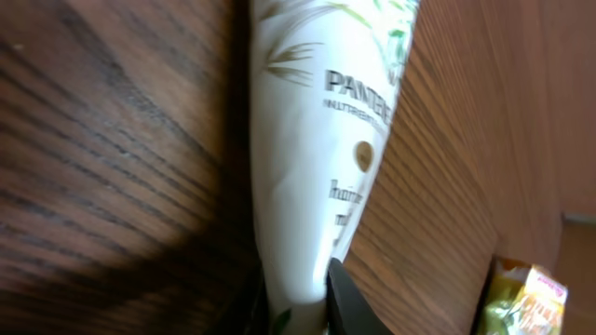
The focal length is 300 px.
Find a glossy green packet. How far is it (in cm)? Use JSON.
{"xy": [526, 297], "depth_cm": 30.0}
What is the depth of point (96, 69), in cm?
8.0
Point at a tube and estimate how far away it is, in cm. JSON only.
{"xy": [330, 46], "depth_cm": 8.5}
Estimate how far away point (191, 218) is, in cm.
10.2
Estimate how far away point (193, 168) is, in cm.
10.1
